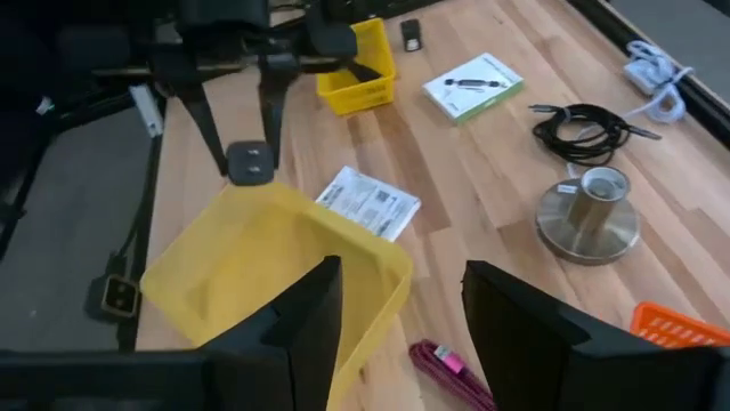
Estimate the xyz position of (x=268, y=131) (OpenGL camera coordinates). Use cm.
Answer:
(-7.9, 5.7, -28.0)

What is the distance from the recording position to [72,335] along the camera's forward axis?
1.510 metres

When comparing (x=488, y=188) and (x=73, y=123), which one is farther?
(x=73, y=123)

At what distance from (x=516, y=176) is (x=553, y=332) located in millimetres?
426

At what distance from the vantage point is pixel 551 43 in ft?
1.857

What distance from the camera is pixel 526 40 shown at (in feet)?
1.911

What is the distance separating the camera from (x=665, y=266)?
14.43 inches

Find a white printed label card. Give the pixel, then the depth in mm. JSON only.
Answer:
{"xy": [367, 202], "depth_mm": 464}

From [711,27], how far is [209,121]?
2257mm

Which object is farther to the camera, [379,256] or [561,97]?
[561,97]

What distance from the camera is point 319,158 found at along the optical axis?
54.3cm

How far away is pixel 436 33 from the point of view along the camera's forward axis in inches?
25.19

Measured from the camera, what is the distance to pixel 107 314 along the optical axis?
1.392 feet

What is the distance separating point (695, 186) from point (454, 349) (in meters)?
0.320

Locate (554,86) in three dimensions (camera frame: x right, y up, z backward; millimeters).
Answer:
(257, 171, -520)

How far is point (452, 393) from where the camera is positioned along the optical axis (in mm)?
347

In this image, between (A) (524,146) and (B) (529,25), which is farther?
(B) (529,25)

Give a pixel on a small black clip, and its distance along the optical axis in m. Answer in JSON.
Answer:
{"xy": [412, 32], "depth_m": 0.601}

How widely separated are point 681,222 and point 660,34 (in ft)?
5.972
